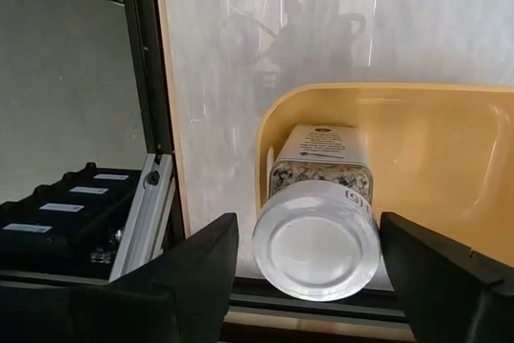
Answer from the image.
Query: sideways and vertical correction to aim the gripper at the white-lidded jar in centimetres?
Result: 0.1 cm right, 0.2 cm up
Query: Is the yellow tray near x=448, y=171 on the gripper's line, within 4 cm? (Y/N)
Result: N
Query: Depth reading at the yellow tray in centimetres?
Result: 20.2 cm
